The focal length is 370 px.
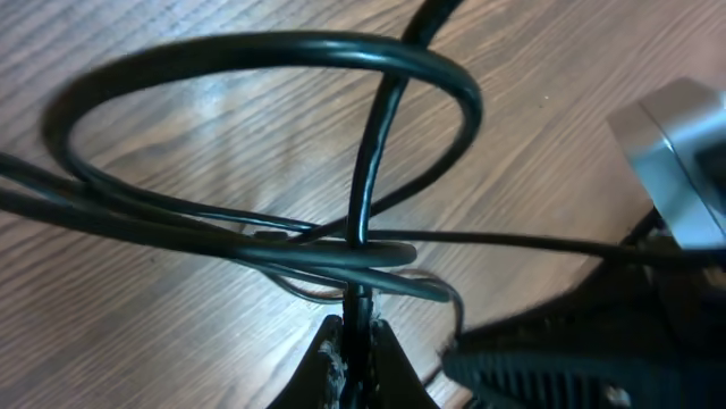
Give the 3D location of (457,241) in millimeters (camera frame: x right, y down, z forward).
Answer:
(80, 31, 317)

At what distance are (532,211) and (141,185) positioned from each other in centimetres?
32.2

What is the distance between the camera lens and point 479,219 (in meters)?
0.323

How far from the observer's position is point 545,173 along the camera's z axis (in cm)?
34.9

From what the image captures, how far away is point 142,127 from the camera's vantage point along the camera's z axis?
7.62 inches

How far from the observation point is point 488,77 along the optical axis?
0.953 feet

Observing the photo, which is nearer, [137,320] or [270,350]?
[137,320]

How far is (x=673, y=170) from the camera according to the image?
0.284 ft

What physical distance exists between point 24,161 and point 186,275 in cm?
9.6

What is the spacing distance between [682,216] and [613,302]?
4.9 cm

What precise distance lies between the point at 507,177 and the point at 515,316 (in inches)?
8.01

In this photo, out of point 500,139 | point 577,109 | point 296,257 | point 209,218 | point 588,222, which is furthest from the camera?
point 588,222

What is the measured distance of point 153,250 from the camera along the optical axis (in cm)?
20.9

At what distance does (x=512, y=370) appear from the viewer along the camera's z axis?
13.9 centimetres

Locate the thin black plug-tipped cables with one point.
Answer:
(284,46)

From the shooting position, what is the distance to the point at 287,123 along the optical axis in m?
0.227

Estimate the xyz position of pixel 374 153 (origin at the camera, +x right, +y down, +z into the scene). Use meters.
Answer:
(0.002, -0.011, 0.079)

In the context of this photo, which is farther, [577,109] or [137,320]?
[577,109]
